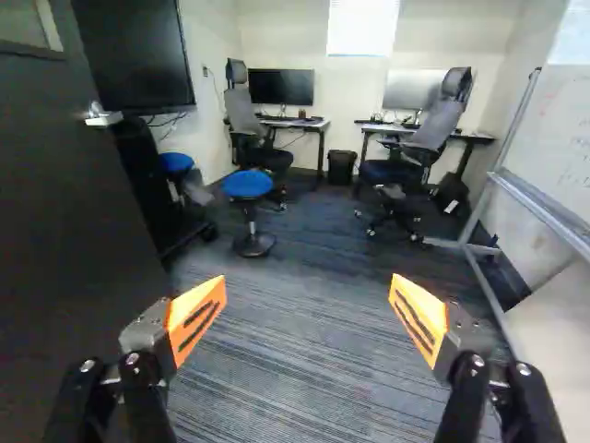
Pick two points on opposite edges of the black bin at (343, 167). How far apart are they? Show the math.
True span ≈ 29.6 cm
Opposite edges: (329, 167), (352, 167)
Span in the image = 352 - 329 = 23 px
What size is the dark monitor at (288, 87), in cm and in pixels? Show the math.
True span ≈ 78.1 cm
Opposite edges: (249, 87), (312, 87)
Span in the image = 312 - 249 = 63 px
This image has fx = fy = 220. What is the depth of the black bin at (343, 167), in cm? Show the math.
Depth = focal length × true span / span in the image = 220 × 29.6 / 23 = 283.1 cm
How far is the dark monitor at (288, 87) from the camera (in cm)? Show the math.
Depth = focal length × true span / span in the image = 220 × 78.1 / 63 = 272.7 cm
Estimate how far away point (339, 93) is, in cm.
263.6
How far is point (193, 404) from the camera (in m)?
0.86
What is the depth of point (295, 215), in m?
2.19
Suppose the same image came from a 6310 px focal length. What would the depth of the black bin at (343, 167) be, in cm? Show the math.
Depth = focal length × true span / span in the image = 6310 × 29.6 / 23 = 8120.7 cm
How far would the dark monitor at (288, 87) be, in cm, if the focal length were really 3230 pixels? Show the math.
Depth = focal length × true span / span in the image = 3230 × 78.1 / 63 = 4004.2 cm
